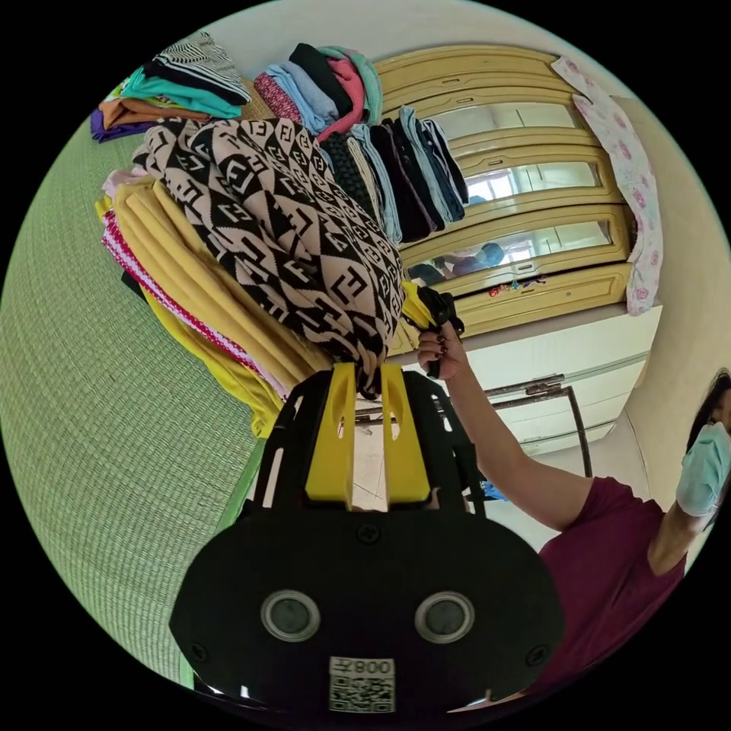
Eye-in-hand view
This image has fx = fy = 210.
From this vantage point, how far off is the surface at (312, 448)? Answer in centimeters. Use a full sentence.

The camera sees the surface at (312, 448) at a depth of 7.6 cm.

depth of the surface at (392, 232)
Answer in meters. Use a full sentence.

Looking through the camera, the surface at (392, 232) is about 0.721 m away.

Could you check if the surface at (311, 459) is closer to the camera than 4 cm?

No.

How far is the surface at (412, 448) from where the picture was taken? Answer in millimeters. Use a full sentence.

Along the camera's viewing axis, the surface at (412, 448) is 76 mm out.

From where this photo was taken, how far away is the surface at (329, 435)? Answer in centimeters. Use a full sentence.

Seen from the camera, the surface at (329, 435) lies at a depth of 8.0 cm.

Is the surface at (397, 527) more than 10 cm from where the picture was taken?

No.

